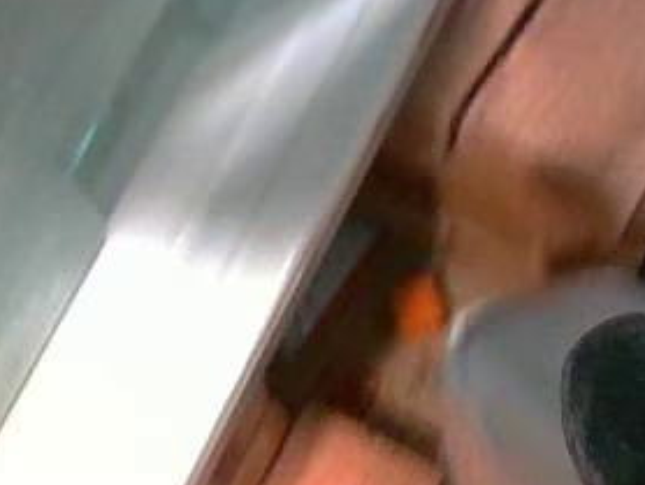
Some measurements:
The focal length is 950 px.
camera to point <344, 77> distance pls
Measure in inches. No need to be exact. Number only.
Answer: 16
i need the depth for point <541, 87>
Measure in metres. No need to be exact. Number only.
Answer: 0.45
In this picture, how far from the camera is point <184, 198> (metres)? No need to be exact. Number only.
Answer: 0.38
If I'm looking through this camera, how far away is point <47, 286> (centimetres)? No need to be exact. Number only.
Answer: 36
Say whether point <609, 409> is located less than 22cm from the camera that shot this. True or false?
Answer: true
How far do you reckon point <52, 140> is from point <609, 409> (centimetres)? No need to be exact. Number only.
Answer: 28
